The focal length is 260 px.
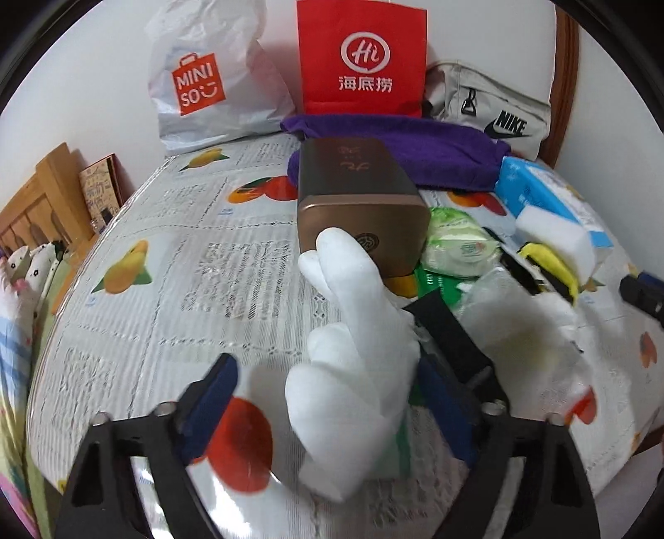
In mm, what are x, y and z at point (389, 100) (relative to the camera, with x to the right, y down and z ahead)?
(114, -343, 364)

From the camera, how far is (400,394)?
9.2cm

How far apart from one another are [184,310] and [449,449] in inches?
7.34

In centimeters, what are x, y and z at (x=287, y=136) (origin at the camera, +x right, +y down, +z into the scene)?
(-6.8, -25.8, 37.5)

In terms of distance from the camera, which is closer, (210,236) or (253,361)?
(253,361)

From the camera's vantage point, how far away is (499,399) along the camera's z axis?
0.112m

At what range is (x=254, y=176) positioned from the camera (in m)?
0.280

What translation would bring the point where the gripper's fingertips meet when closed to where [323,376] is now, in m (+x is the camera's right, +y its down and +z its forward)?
(-0.001, 0.000, -0.033)

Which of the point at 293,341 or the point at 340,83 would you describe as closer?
the point at 293,341

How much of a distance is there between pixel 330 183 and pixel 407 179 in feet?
0.174

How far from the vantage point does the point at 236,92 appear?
0.939ft

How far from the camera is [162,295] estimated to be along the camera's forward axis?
16.7cm

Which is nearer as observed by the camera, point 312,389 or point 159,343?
point 312,389

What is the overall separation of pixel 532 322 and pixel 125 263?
1.082 feet

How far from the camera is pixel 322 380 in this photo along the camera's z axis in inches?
3.78

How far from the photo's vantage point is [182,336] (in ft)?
0.479

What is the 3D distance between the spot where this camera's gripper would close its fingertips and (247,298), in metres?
0.070

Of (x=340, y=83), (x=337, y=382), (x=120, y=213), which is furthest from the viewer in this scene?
(x=340, y=83)

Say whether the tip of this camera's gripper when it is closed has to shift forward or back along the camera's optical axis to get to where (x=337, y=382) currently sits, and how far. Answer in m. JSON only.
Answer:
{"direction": "back", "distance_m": 0.037}

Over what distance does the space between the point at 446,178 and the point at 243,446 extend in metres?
0.299

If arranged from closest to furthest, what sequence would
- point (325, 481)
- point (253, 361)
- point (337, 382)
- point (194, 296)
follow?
1. point (325, 481)
2. point (337, 382)
3. point (253, 361)
4. point (194, 296)

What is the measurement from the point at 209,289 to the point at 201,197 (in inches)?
5.79

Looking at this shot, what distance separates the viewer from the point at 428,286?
166 millimetres

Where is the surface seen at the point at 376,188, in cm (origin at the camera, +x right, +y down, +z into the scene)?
(2.9, -5.9, 14.2)

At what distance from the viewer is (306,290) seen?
17.1 cm

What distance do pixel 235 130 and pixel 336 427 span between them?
438 millimetres

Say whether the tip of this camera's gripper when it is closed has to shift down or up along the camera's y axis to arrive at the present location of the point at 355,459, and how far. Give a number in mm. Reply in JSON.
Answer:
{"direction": "down", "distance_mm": 25}
